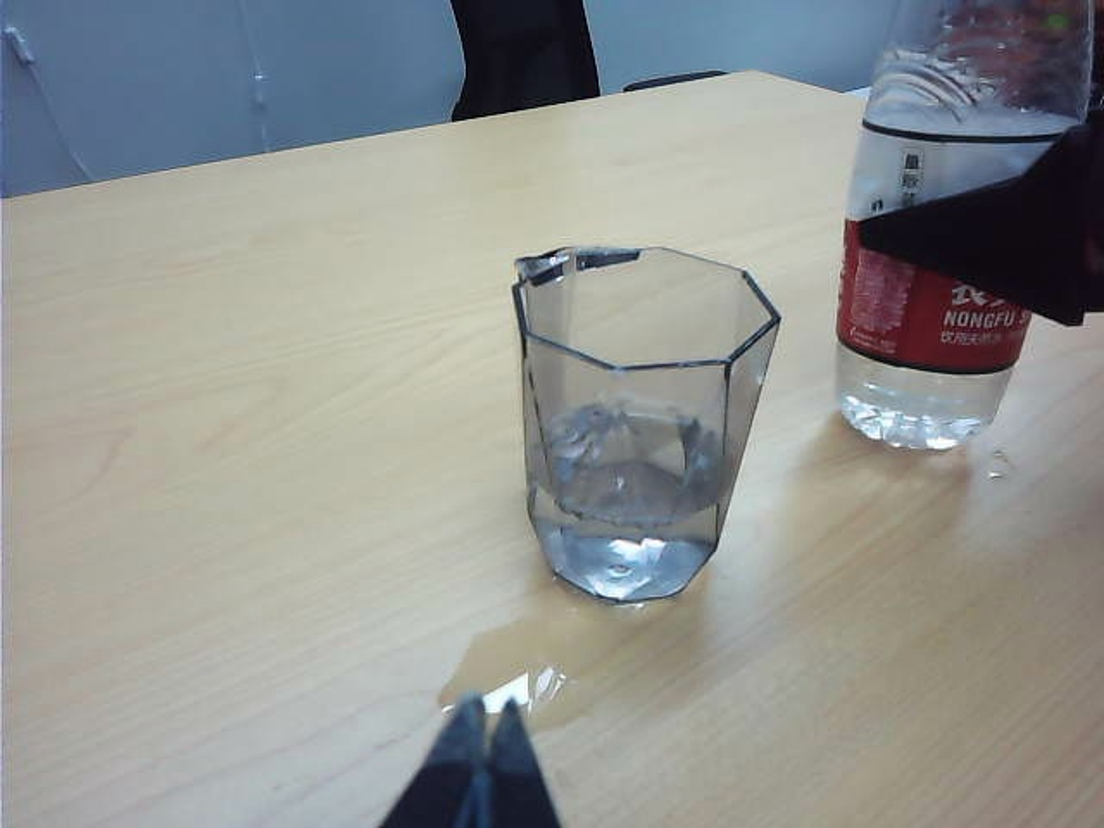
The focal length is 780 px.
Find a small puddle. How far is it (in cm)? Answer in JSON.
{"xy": [520, 656], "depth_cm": 25.5}
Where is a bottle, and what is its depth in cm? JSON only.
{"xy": [896, 313], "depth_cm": 29.9}
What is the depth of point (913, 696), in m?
0.243
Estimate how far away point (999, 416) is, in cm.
36.4
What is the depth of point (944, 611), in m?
0.270
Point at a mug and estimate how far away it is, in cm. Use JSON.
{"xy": [639, 433], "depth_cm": 22.7}
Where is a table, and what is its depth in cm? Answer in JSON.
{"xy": [261, 382], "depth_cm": 38.7}
